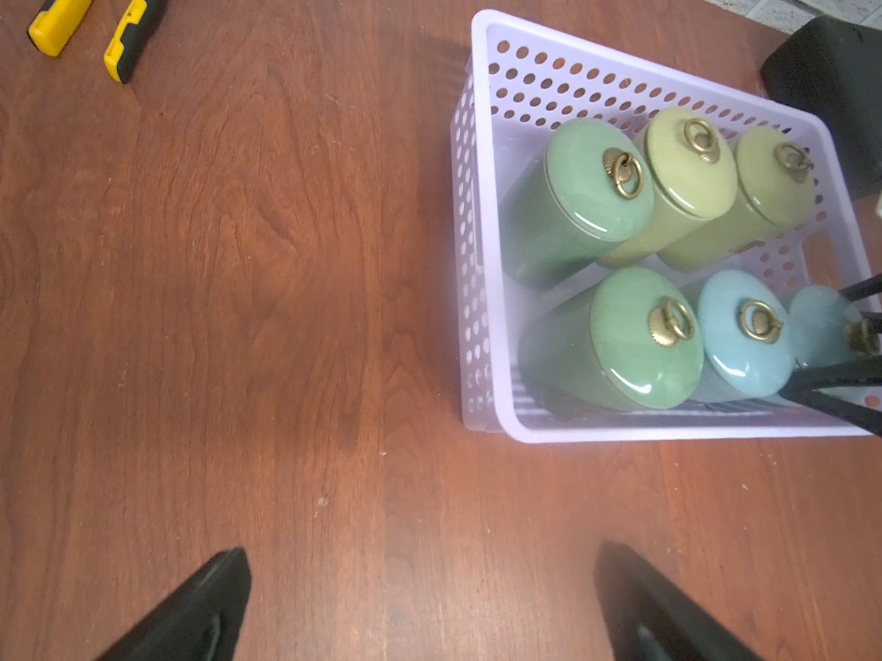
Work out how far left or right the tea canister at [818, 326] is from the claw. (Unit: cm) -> 26.2 to the right
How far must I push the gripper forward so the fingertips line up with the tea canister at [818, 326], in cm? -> 16.7
